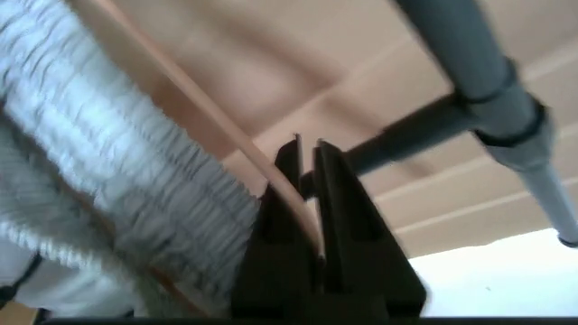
The spot at (428, 67) is how far from the camera? Roughly is fine.
Answer:
35 cm
Compute the depth of the spot at (321, 129) in camera coordinates. Roughly is fine.
Answer:
48 cm
whats closer to the camera the spot at (301, 129) or the spot at (407, 224)
Answer:
the spot at (301, 129)
Estimate the distance between the camera and the spot at (255, 109). Roughly is fine.
Answer:
42 cm
If I'm looking through this camera, how far away is the spot at (493, 301)? Roughly is fine.
Answer:
76 cm
Straight-line distance, the spot at (255, 109) to the spot at (392, 210)? Roughly is fine.
Answer:
45 cm
Is the separation between the spot at (392, 210) and the camera under 50 cm? Write 1 for yes and 0 for no.
Answer:
0
